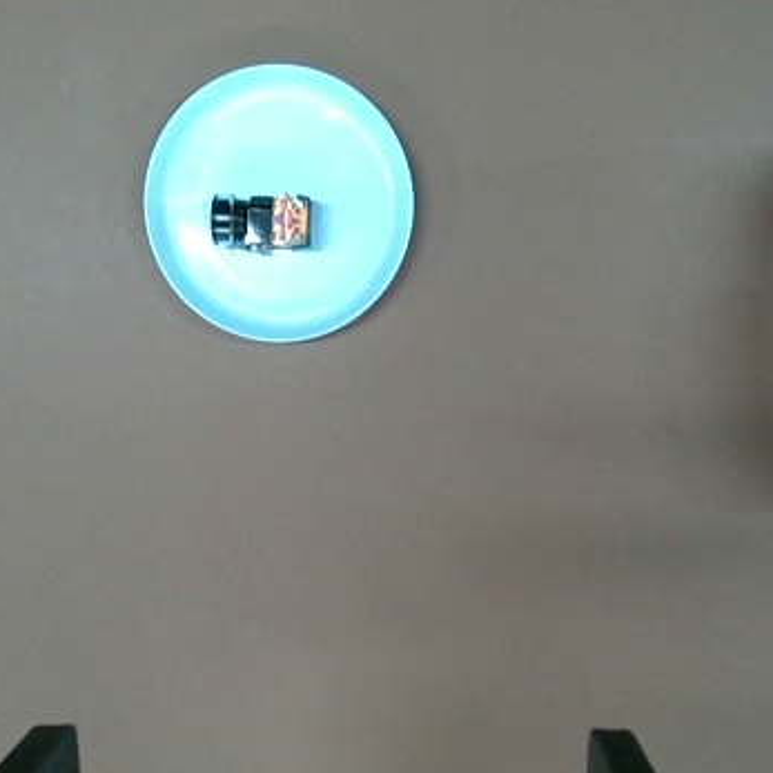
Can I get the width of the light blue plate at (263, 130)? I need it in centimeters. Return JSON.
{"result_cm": 18.5}

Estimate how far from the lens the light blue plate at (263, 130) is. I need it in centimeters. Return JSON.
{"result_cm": 59.5}

